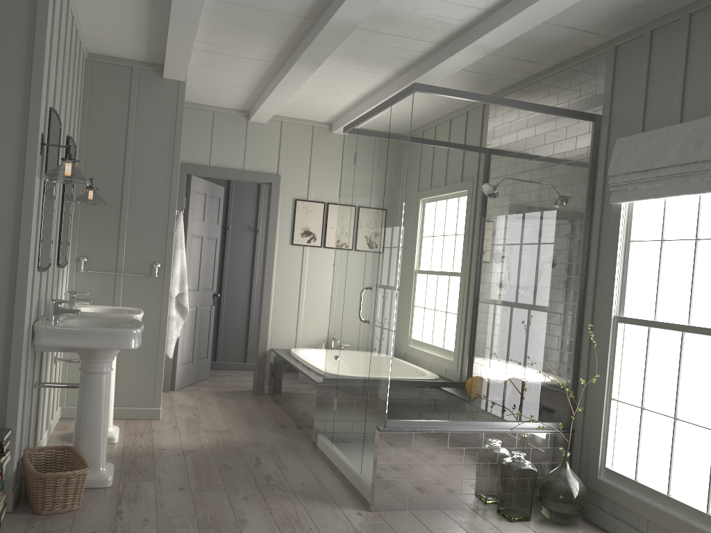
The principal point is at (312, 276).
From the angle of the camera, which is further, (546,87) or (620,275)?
(546,87)

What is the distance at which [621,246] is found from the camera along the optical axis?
3.43 meters

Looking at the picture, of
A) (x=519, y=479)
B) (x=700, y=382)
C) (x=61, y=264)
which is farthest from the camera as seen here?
(x=61, y=264)

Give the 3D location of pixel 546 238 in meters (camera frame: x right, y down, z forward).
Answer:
(1.38, -0.22, 3.63)

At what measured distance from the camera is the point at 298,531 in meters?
3.03

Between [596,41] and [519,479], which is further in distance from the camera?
[596,41]

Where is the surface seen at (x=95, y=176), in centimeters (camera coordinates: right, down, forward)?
(-166, -76, 469)

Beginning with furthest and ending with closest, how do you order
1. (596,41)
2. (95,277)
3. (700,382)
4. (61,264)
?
(95,277) > (61,264) > (596,41) > (700,382)

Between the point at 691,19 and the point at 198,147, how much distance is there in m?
4.11

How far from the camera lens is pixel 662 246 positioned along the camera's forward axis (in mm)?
3208

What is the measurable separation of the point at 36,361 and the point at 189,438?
143 centimetres

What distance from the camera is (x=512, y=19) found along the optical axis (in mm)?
3214

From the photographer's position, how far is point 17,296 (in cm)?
295

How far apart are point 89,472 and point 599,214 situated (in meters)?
3.25

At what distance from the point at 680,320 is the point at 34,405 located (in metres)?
3.49

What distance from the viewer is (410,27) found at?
3.66 m

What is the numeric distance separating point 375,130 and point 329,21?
75cm

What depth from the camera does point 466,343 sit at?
3.51 metres

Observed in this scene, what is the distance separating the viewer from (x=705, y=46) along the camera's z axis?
299 cm

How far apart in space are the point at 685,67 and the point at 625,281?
114cm

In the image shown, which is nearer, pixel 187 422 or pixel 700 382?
pixel 700 382

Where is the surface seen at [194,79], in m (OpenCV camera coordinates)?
(-0.98, -1.64, 5.10)

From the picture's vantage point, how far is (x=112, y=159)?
4722 mm
